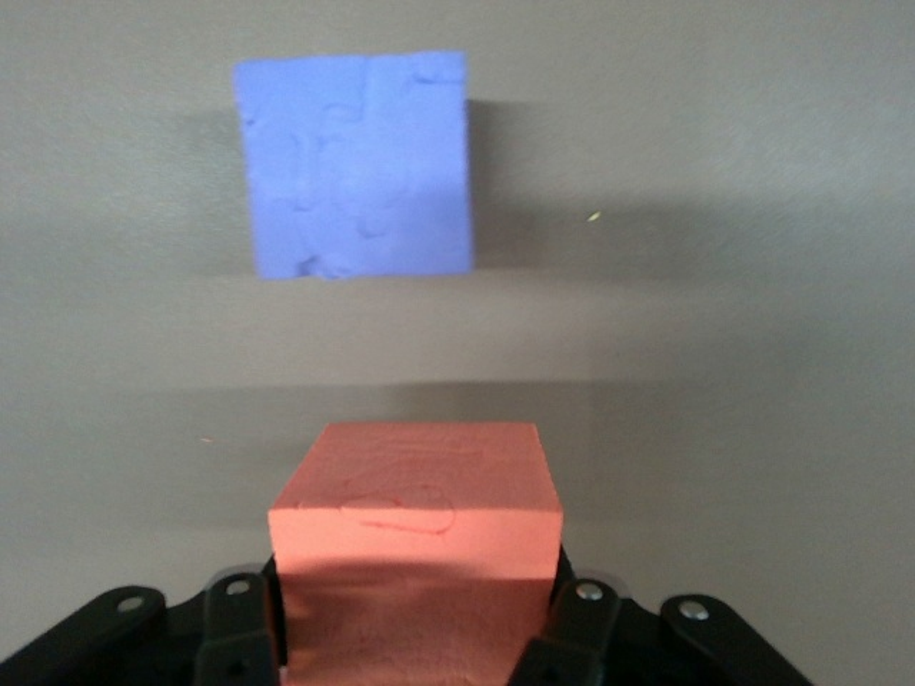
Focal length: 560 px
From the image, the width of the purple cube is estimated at 6.1 centimeters.
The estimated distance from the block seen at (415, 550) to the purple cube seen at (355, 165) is 10.2 centimeters.
